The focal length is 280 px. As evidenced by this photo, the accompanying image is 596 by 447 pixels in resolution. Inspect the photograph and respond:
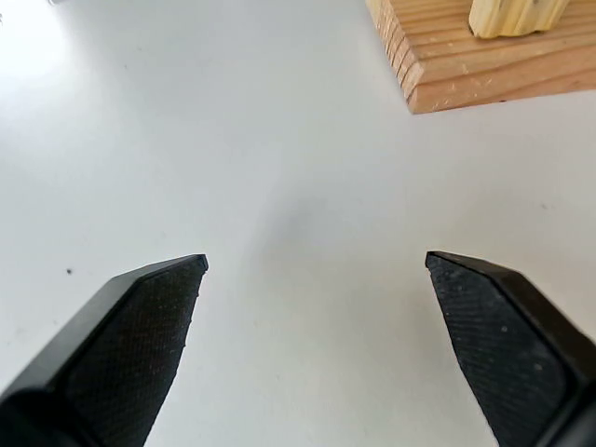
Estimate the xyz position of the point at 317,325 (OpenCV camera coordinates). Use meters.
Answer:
(0.004, 0.033, 0.111)

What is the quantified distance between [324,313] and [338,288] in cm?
1.2

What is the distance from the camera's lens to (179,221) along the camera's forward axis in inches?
5.45

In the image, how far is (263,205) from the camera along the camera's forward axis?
140 millimetres

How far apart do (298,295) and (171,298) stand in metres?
0.05

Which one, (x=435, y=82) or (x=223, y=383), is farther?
(x=435, y=82)

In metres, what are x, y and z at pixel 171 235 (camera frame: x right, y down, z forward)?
(-0.064, -0.003, 0.135)

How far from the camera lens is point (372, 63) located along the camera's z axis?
0.19 meters

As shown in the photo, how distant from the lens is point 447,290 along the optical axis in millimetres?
87

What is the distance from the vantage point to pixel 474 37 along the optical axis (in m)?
0.17

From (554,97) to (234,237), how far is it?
0.20 metres

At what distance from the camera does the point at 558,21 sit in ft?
0.55

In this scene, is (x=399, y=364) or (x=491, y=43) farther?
(x=491, y=43)

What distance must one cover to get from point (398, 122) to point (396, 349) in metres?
0.12

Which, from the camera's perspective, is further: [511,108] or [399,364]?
[511,108]

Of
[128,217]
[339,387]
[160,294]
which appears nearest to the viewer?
[160,294]

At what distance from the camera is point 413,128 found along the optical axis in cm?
15.9

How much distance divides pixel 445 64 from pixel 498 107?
0.134 feet

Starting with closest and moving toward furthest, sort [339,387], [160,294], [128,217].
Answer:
[160,294] → [339,387] → [128,217]

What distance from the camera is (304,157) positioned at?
154mm

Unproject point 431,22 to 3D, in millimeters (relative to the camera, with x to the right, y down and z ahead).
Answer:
(78, -136, 175)

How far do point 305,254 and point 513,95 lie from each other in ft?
0.52

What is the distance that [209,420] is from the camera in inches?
3.82
